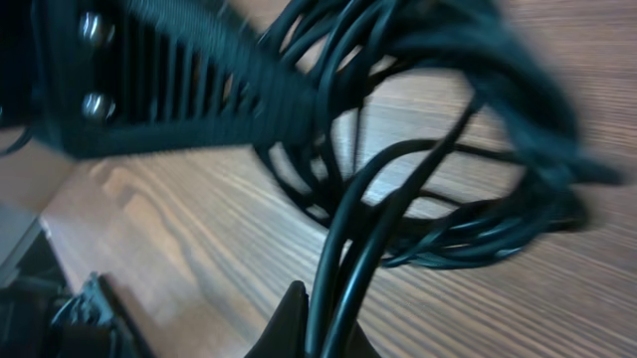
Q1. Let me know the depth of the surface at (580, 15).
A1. around 26.7 centimetres

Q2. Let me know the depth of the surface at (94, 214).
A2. around 57.5 centimetres

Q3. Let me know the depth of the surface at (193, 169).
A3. around 46.7 centimetres

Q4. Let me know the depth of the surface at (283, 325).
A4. around 6.5 centimetres

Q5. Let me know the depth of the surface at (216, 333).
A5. around 31.9 centimetres

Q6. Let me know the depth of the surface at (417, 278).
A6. around 24.3 centimetres

